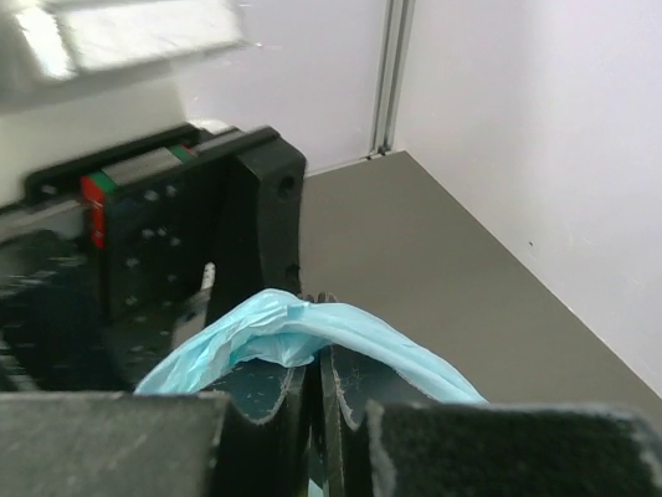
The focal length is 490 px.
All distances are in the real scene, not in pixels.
How much is the distance from pixel (549,297) to pixel (581,194)?
approximately 148 millimeters

How much is the distance from pixel (60,190) to the plastic bag at pixel (304,323)?
approximately 66 millimeters

How much is the distance from pixel (159,355) to pixel (614,3)?
approximately 506 millimeters

How much is the distance from pixel (213,257) to pixel (61,208)?
approximately 57 millimeters

How far is the plastic bag at pixel (304,323) from where the picture was taken?
approximately 111 millimeters

